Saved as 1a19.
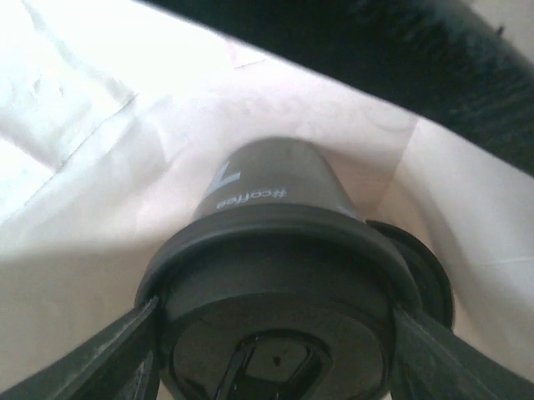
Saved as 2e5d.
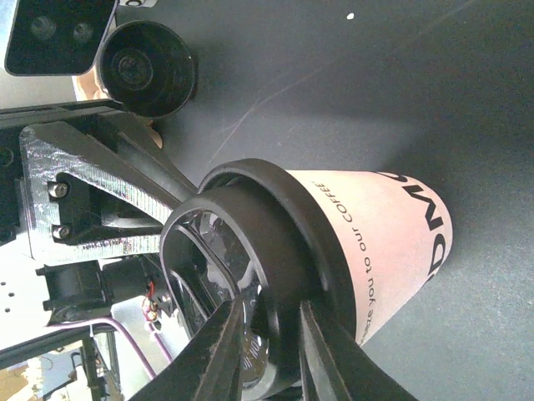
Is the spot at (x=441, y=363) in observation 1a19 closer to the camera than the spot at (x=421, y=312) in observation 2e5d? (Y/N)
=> Y.
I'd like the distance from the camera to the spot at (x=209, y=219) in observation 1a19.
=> Approximately 0.09 metres.
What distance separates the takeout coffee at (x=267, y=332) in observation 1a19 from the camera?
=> Approximately 0.08 metres.
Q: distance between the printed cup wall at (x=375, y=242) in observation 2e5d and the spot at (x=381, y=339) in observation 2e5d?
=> Approximately 0.13 metres.
